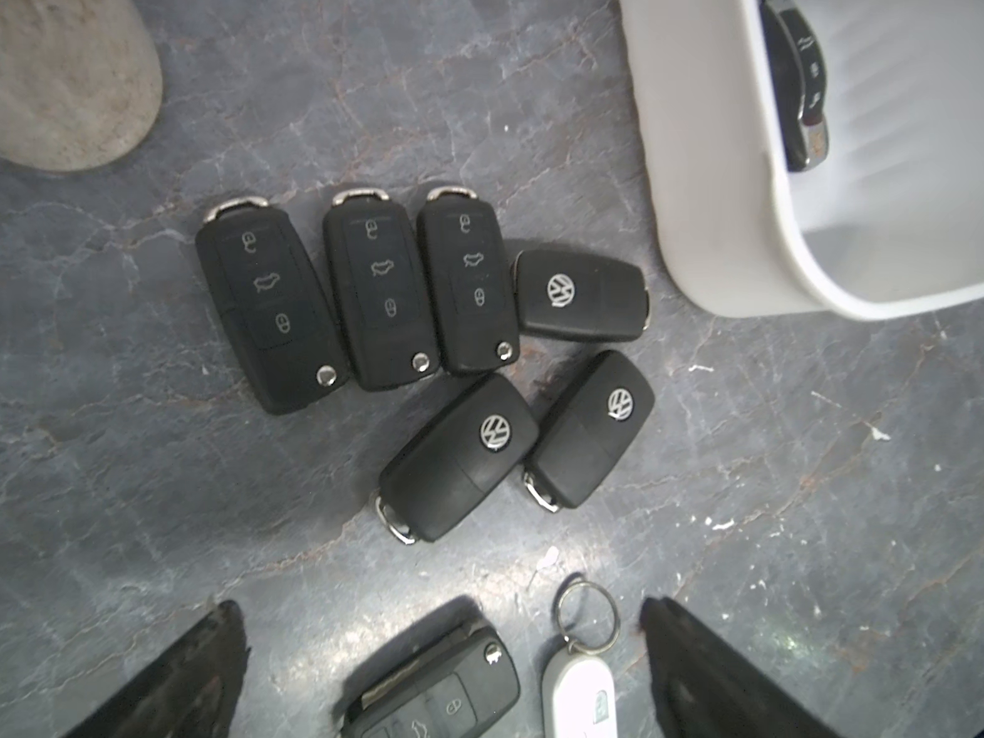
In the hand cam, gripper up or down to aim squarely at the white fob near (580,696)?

The answer is down.

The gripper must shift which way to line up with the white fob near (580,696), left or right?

Right for the white fob near (580,696).

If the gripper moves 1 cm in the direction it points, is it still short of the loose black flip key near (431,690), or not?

yep

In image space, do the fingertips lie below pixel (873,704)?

Nope.

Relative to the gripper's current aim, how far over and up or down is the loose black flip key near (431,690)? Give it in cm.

Roughly 0.4 cm to the left and 7.3 cm down.

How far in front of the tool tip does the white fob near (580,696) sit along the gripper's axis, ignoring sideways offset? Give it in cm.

I'd say 3.7 cm.

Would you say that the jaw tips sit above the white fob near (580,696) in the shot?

Yep.

